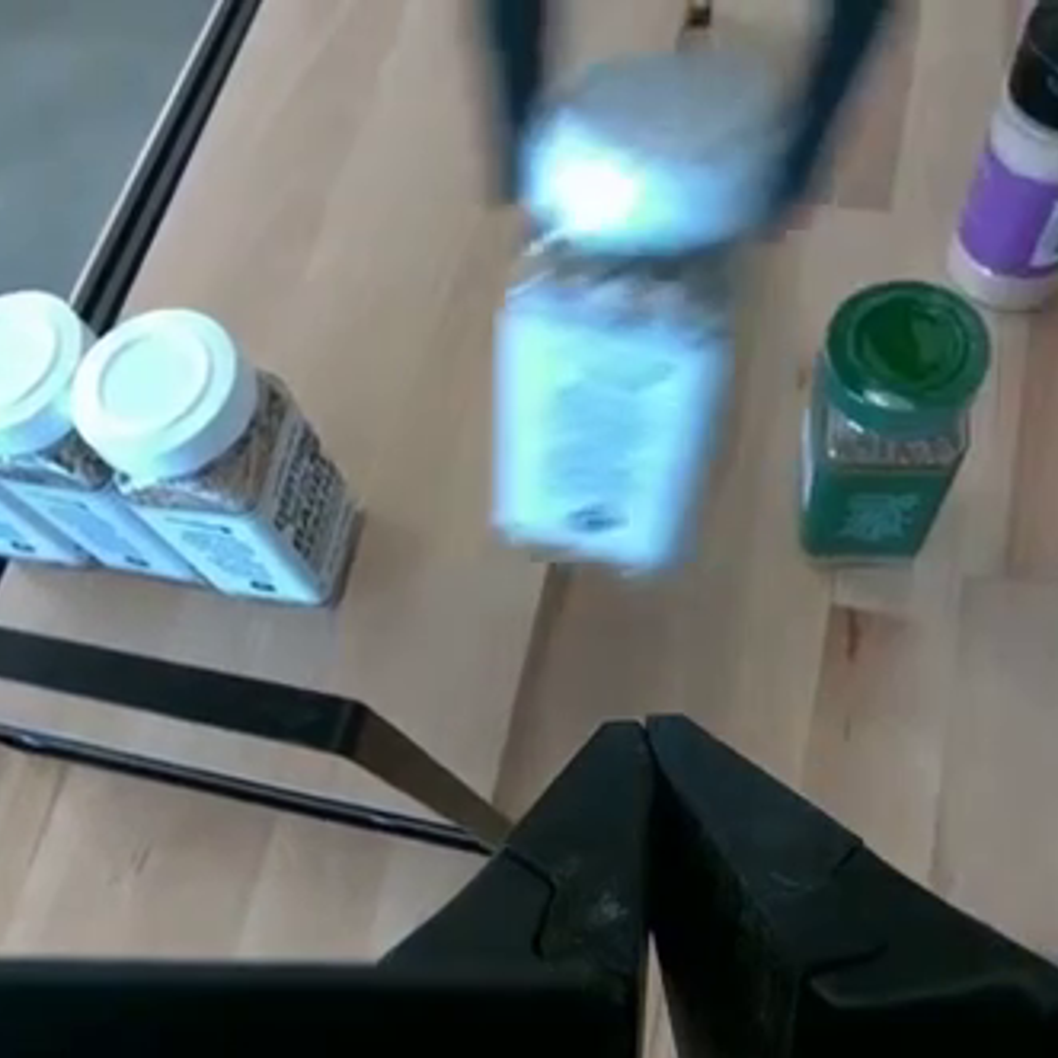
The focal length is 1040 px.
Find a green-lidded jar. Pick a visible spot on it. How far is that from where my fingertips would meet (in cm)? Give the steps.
Where the fingertips would meet: at (633, 765), depth ≈ 11.0 cm
Green-lidded jar: at (902, 356), depth ≈ 28.4 cm
Forward = object depth - fingertip depth = 28.4 - 11.0 = 17.4 cm
Right of the fingertips ≈ 9.0 cm
Down from the fingertips ≈ -8.2 cm
Total distance = sqrt(forward^2 + right^2 + down^2) = sqrt(17.4^2 + 9.0^2 + (-8.2)^2) = 21.2 cm
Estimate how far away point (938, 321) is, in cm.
28.6
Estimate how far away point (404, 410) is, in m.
0.38
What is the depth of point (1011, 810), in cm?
33.5
